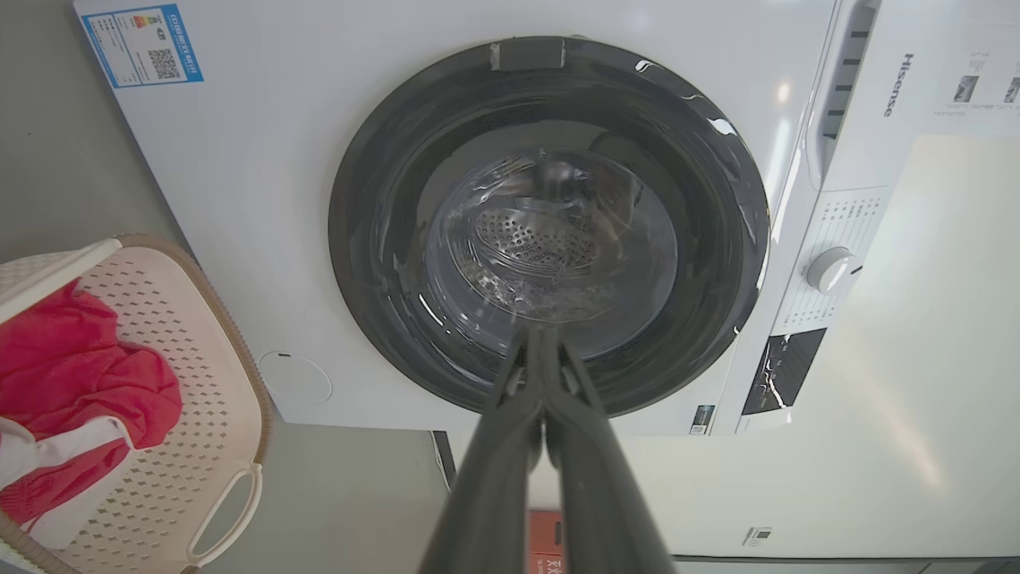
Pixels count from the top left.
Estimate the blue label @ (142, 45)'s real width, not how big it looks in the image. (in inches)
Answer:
2.9 in
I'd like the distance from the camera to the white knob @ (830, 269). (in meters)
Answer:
0.558 m
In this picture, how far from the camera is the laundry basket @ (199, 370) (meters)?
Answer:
0.496 m
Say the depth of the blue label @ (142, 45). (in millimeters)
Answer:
436 mm
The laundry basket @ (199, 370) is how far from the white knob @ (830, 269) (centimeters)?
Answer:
77.7 cm
